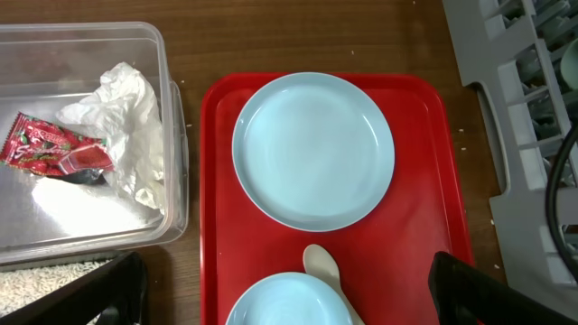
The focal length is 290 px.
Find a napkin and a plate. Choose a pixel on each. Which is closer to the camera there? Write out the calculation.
Napkin: at (126, 117), depth ~ 26.1 cm
Plate: at (312, 148), depth ~ 34.7 cm
Depths: 26.1 < 34.7
Closer: napkin
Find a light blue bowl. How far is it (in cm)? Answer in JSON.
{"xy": [281, 302], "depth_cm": 29.6}
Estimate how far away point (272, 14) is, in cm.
38.8
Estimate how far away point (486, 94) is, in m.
0.363
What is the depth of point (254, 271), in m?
0.311
